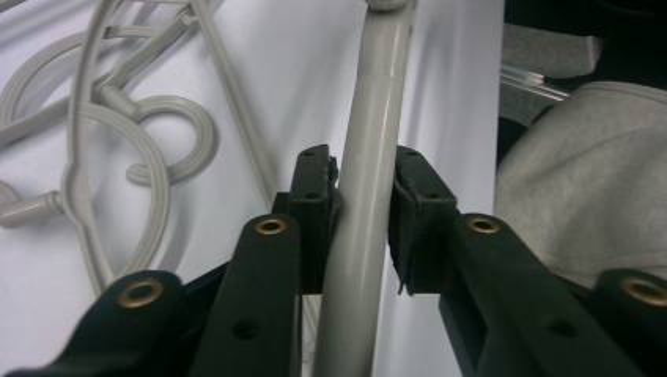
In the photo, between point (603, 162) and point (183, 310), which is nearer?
point (183, 310)

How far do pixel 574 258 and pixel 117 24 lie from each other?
37.9 cm

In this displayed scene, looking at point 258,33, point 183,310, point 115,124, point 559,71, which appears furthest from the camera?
point 559,71

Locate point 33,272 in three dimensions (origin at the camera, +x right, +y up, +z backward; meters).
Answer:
(-0.155, -0.043, -0.175)

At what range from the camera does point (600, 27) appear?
1.189 ft

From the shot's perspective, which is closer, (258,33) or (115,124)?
(115,124)

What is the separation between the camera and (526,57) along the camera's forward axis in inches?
50.15

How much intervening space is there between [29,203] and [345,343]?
0.596 feet

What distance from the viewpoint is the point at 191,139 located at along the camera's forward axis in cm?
22.0

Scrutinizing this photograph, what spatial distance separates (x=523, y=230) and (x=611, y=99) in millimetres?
154

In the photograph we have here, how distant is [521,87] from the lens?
1.201 metres

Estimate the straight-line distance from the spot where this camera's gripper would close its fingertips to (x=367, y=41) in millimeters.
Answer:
53

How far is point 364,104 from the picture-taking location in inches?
4.09

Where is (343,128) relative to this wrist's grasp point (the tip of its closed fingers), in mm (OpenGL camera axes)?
(-3, 44, -125)

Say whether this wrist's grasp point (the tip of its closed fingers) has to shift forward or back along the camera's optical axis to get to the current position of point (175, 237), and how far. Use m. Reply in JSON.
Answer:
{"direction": "forward", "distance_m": 0.079}

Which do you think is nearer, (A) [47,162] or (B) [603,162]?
(A) [47,162]

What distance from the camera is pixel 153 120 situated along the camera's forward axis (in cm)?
22.4

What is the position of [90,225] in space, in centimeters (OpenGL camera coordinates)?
(-12.5, -1.9, -17.3)

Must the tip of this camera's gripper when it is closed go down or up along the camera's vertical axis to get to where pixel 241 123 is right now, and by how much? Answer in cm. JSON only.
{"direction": "up", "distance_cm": 4.2}

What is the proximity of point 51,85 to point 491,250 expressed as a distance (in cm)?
28.6

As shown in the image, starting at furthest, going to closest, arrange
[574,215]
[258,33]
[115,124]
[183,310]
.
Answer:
[258,33], [574,215], [115,124], [183,310]

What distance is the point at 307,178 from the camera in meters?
0.095

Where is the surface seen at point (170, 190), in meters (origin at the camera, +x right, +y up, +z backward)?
(-0.097, -0.001, -0.203)

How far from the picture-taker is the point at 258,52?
261mm

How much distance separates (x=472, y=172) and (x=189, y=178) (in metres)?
0.184

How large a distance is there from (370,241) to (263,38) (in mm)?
233

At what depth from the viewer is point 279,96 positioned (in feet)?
0.800
